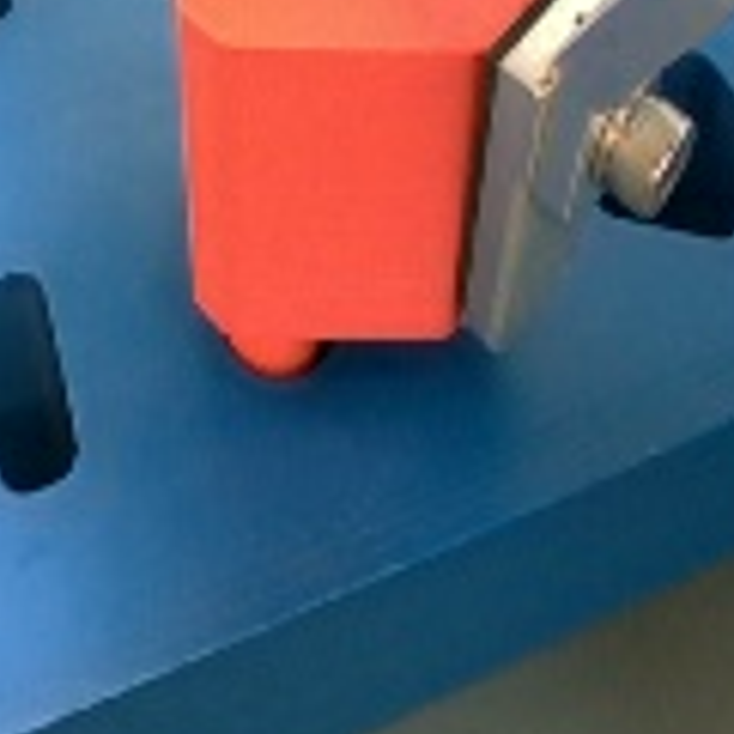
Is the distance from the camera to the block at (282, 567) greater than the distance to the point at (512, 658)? no
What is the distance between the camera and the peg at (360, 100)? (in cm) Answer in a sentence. Seen from the camera, the peg at (360, 100) lies at a depth of 11.2 cm.
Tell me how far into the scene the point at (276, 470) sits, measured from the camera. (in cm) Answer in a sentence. The camera sees the point at (276, 470) at a depth of 13.9 cm.
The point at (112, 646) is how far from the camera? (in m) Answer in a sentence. The camera sees the point at (112, 646) at a depth of 0.124 m.
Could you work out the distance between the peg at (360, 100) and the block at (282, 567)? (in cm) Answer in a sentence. Measured point to point, the peg at (360, 100) and the block at (282, 567) are 5.1 cm apart.
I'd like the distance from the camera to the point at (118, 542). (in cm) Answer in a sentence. The point at (118, 542) has a depth from the camera of 13.1 cm.
